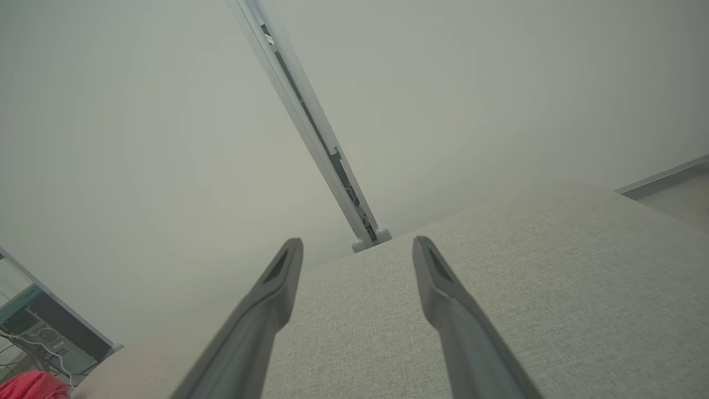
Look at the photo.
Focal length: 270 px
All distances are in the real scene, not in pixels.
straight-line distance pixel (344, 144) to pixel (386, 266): 38.6cm
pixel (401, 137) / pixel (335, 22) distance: 28.6cm
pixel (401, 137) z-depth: 67.8cm
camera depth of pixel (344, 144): 69.0cm
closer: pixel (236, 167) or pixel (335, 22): pixel (335, 22)
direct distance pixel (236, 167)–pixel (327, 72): 32.4cm
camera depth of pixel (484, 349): 6.3cm
